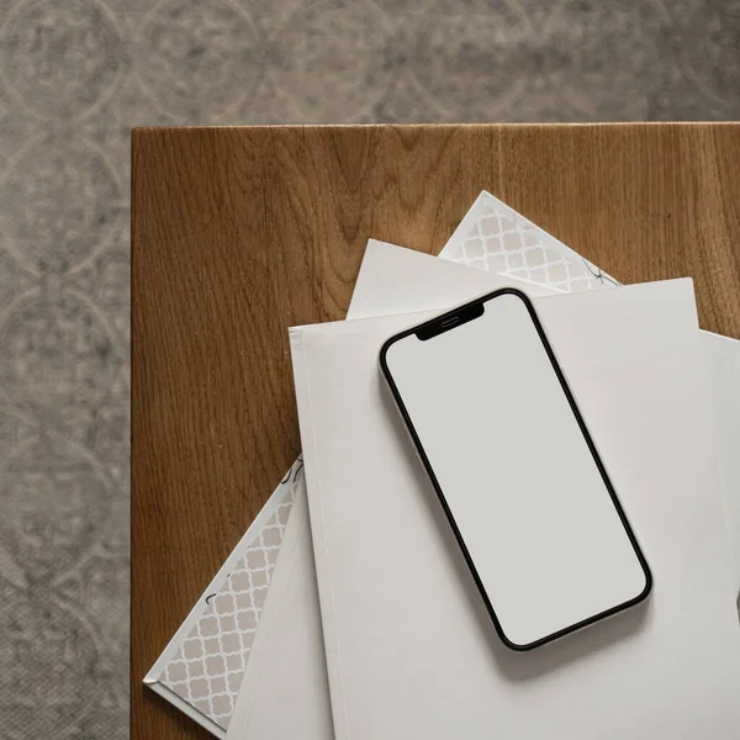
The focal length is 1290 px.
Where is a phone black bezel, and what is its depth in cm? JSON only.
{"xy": [408, 423], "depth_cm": 54.0}
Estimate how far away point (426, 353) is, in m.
0.55
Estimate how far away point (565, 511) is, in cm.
54.5
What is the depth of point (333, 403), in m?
0.55
